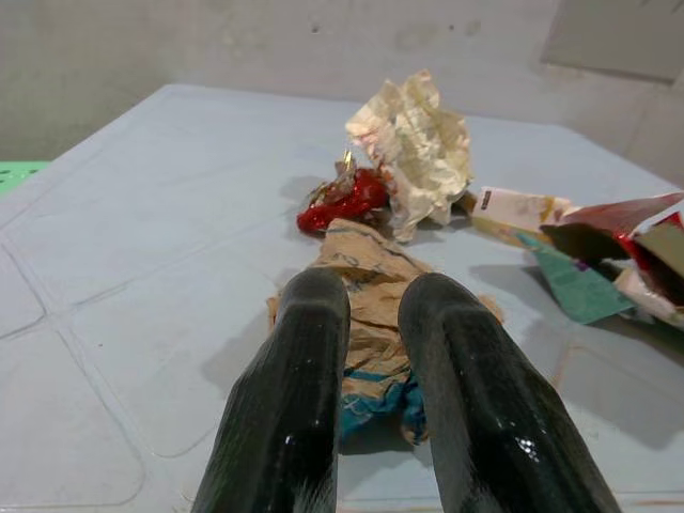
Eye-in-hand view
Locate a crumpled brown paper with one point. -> x=363, y=293
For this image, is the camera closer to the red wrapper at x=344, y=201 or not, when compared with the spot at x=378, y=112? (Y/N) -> Y
